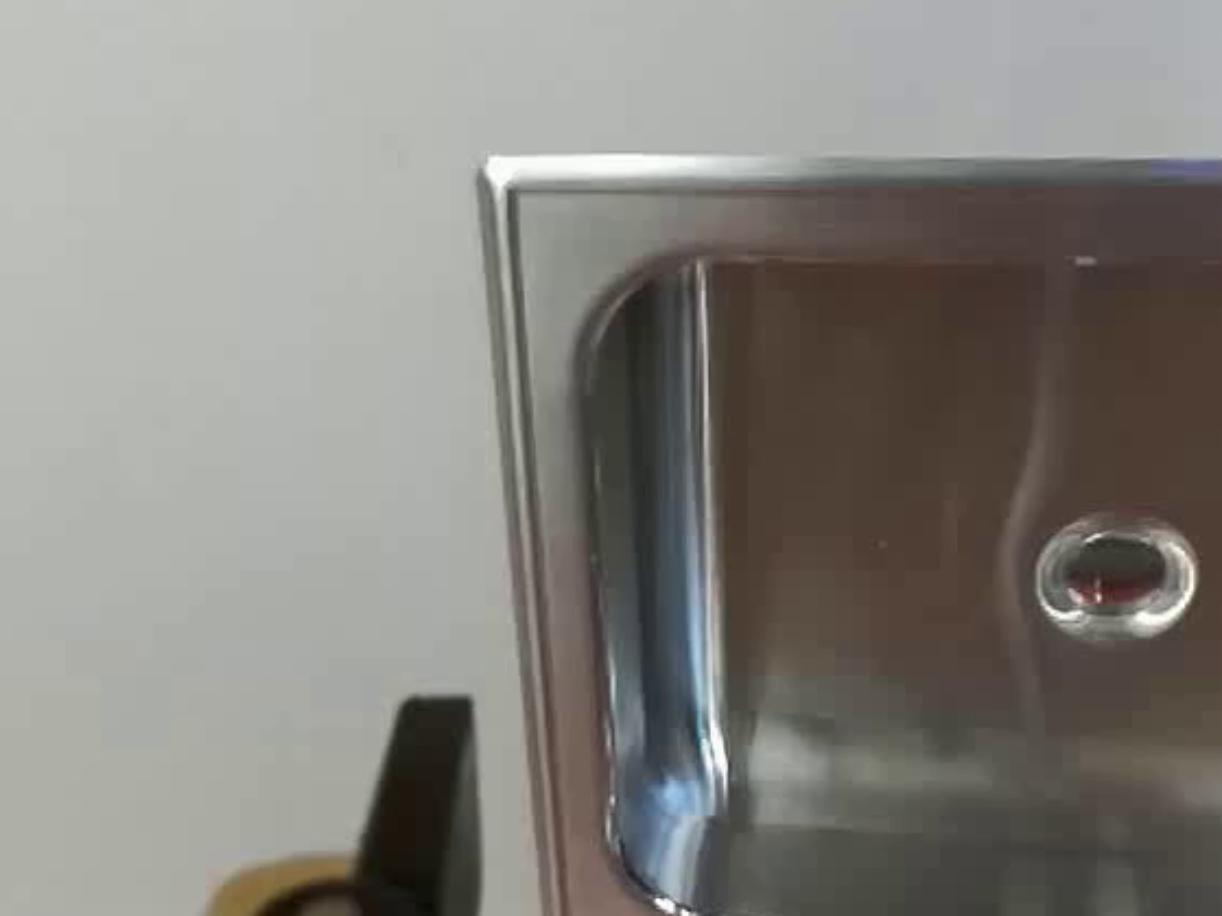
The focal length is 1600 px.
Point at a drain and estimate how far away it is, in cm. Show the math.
Location: (1120, 569)
Opposite edges: (1035, 578), (1196, 578)
Span in the image = 1196 − 1035 = 161 px
Physical span ≈ 6.8 cm
Depth = focal length × physical span / span in the image = 1600 × 6.8 / 161 = 67.6 cm
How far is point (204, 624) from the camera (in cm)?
66.8
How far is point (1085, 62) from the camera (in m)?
0.495
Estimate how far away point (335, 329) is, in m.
0.589
